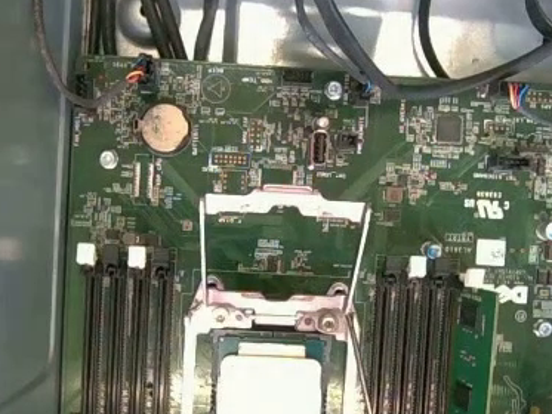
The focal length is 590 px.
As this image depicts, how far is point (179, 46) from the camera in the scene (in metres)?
0.266

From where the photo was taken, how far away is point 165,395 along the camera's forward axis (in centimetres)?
24.9

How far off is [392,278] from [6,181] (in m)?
0.151

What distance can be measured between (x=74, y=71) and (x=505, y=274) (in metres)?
0.207

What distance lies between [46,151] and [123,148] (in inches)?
1.30

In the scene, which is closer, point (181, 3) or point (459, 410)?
point (459, 410)

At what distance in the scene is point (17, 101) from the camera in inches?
7.91

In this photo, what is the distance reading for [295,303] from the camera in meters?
0.247

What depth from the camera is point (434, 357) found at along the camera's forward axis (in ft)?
0.830

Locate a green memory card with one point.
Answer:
(468, 399)

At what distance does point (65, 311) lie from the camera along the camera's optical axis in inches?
9.85

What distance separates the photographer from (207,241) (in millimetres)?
254

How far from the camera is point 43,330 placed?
0.235 meters

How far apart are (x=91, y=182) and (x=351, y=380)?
0.142 meters

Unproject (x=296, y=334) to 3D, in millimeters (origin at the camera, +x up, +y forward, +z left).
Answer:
(-55, 249, -9)

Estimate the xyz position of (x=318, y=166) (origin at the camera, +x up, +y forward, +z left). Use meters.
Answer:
(0.017, 0.256, -0.019)

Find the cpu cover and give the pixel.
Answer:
(283, 201)

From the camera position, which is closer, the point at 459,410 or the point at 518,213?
the point at 459,410

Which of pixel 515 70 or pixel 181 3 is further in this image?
pixel 181 3
